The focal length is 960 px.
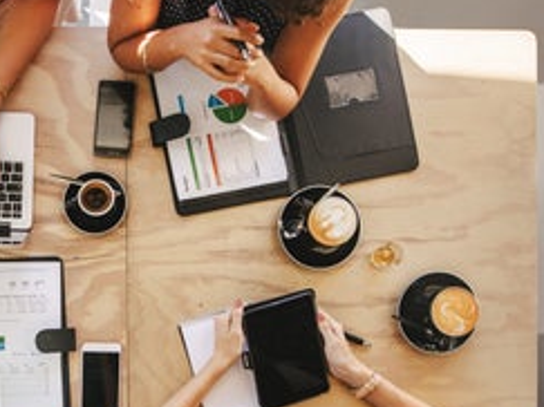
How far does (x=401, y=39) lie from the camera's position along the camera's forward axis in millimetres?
1692

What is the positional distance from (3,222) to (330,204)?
1.83 ft

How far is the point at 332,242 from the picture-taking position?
1.63 metres

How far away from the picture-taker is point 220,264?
1.69 m

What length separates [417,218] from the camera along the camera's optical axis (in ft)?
5.49

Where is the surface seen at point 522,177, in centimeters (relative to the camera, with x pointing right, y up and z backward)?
(45, 5, -166)

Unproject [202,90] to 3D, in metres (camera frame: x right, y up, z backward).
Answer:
(-0.12, 0.20, -1.69)

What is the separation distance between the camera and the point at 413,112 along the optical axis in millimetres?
1679

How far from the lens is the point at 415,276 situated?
166cm

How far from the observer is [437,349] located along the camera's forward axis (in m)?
1.63

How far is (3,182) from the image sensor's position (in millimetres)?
1704

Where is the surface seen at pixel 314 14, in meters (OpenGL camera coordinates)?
(0.07, 0.28, -1.45)

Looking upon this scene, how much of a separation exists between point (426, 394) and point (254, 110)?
58 cm

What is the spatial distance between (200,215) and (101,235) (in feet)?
0.56

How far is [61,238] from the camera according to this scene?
1.70m

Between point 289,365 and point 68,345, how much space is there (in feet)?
1.24

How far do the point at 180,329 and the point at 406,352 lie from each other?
0.39 meters

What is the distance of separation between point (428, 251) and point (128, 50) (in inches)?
24.4
